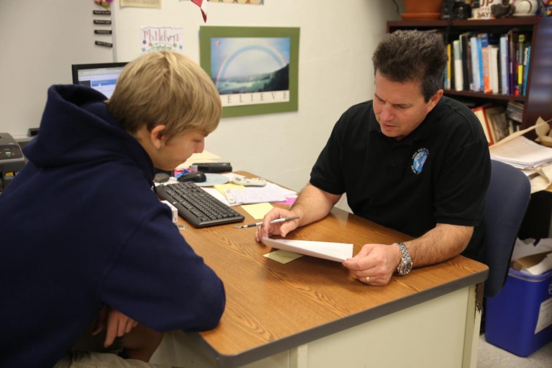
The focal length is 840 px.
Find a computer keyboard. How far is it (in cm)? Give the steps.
Location: (197, 205)
Edges: (157, 186), (242, 220)
Apparent size = √((242 - 157)² + (220 - 186)²) = 92 px
Real size ≈ 26.7 cm
Depth = focal length × real size / apparent size = 840 × 26.7 / 92 = 243.8 cm
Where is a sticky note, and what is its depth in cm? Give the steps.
Location: (283, 256)
Edges: (263, 256), (302, 256)
Apparent size = 302 - 263 = 39 px
Real size ≈ 9.8 cm
Depth = focal length × real size / apparent size = 840 × 9.8 / 39 = 211.1 cm
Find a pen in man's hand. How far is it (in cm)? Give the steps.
Location: (271, 222)
Edges: (235, 227), (298, 217)
Apparent size = √((298 - 235)² + (227 - 217)²) = 64 px
Real size ≈ 16.8 cm
Depth = focal length × real size / apparent size = 840 × 16.8 / 64 = 220.5 cm
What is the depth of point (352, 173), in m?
2.492
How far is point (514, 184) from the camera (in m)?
2.386
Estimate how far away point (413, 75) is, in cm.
219.6
